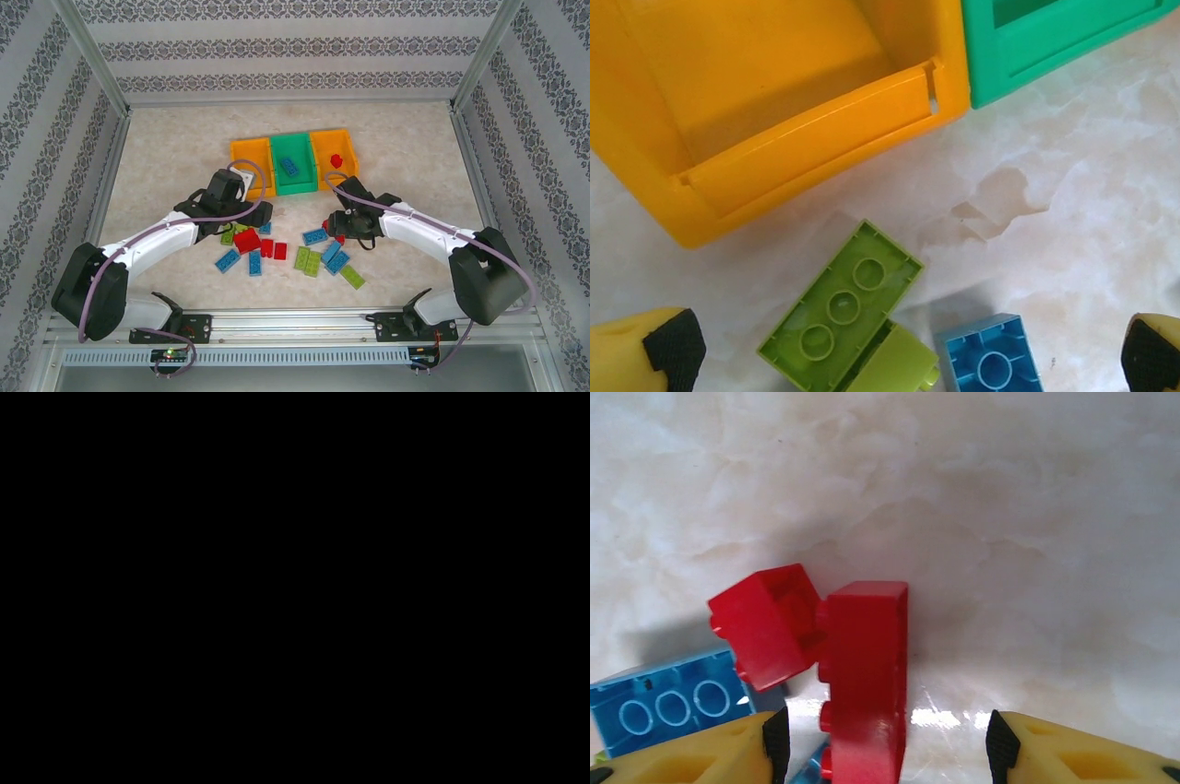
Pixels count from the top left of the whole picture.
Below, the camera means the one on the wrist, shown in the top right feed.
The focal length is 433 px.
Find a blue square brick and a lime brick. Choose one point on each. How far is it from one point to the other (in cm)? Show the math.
Blue square brick: at (992, 369), depth: about 16.4 cm
Lime brick: at (843, 309), depth: about 16.8 cm
Gap in the image plane: about 6.1 cm
Depth gap = 16.8 - 16.4 = 0.4 cm
Straight-line distance = sqrt(gap in the image plane^2 + depth gap^2) = sqrt(6.1^2 + 0.4^2) = 6.1 cm
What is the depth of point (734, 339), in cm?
16.9
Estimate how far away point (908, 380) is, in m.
0.14
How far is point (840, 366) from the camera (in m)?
0.16
